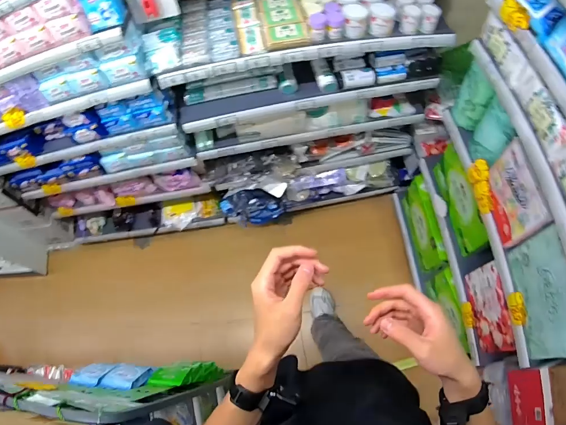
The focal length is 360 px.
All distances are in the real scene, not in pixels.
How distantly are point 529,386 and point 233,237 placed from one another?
1.500 meters

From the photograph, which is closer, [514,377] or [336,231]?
[514,377]

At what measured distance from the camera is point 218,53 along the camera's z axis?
86.6 cm

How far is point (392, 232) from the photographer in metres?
1.785

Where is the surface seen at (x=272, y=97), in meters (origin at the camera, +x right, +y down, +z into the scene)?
(-0.033, -0.365, 1.097)

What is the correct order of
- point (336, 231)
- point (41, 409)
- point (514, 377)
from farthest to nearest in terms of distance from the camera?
point (336, 231) > point (514, 377) > point (41, 409)

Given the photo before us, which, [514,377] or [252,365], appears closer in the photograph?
[252,365]

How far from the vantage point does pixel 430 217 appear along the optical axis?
1426mm

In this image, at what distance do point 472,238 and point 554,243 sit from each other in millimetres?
535

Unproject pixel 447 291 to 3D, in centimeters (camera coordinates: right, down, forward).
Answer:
(68.1, 33.9, 134.4)

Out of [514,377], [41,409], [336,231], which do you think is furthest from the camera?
[336,231]

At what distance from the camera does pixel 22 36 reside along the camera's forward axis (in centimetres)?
62.7

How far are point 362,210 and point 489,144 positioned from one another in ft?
2.936

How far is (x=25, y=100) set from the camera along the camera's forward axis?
83.6 centimetres

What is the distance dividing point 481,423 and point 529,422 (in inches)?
27.93

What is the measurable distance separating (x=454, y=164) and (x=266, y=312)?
3.589ft

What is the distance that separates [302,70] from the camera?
43.07 inches

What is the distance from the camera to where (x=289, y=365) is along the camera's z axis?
66.4 centimetres

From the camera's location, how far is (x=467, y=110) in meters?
1.000

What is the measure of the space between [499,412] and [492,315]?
1.314 feet

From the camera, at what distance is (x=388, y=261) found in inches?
70.46

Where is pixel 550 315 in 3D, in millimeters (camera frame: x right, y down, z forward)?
(677, 283, 688)
